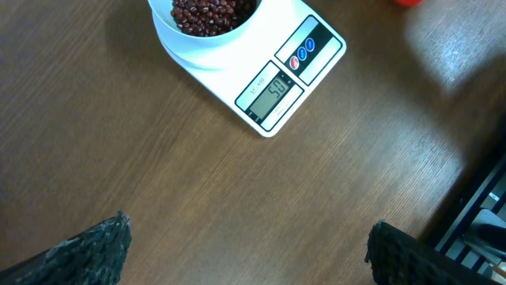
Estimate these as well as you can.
- Left/right offset of the scale located at (262, 64) with respect to the end effector?
- Right by 1 centimetre
- Estimate depth: the scale located at (262, 64).
- 30 centimetres
- Determine the vertical component, in the gripper camera image, of the scale located at (262, 64)'s offset from the gripper's pointing line.
- Up by 2 centimetres
